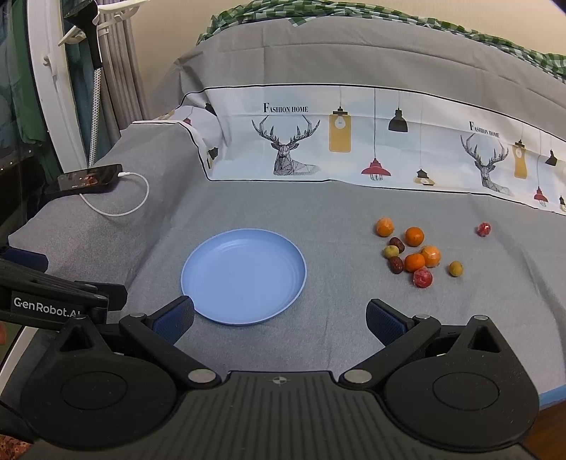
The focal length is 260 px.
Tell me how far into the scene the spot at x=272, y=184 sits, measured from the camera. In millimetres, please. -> Approx. 657 mm
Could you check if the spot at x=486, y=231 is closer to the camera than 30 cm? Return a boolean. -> False
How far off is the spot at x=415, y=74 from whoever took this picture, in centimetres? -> Approx. 57.1 cm
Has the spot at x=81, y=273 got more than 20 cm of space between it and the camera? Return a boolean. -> True
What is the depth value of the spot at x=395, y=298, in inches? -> Approx. 15.0 in
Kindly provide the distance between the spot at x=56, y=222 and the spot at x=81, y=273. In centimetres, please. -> Approx. 10.3 cm
